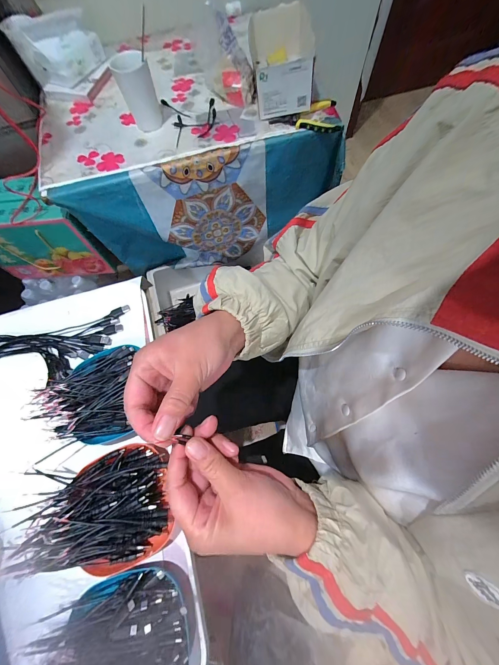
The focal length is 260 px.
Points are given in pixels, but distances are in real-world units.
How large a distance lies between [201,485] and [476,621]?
0.218m

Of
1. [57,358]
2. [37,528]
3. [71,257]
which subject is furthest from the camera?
[71,257]

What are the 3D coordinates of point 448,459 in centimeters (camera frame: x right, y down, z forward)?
(14.7, 9.4, 19.5)

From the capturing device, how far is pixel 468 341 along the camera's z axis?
0.542 feet

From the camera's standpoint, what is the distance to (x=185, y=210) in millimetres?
714

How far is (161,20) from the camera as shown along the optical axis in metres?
0.789

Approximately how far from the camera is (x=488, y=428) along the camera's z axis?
0.175m

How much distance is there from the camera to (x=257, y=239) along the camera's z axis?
2.878ft

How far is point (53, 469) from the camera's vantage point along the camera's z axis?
1.310ft

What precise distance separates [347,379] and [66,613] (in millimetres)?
424

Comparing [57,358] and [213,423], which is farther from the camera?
[57,358]

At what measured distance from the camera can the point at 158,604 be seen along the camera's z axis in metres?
0.313

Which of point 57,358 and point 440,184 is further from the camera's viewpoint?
point 57,358

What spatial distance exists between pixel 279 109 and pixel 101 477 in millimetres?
811

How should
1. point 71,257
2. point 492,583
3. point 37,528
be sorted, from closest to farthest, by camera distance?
point 492,583
point 37,528
point 71,257

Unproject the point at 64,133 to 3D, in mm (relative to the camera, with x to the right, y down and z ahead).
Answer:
(-460, -493, 656)

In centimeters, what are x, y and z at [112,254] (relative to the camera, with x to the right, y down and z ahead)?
(-42.2, -23.9, 80.6)

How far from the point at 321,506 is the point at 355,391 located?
0.109m

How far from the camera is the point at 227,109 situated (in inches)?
25.88

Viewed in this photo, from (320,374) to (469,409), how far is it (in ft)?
0.482

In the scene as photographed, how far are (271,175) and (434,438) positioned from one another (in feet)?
2.335

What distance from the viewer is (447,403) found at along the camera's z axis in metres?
0.202

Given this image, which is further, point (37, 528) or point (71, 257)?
point (71, 257)
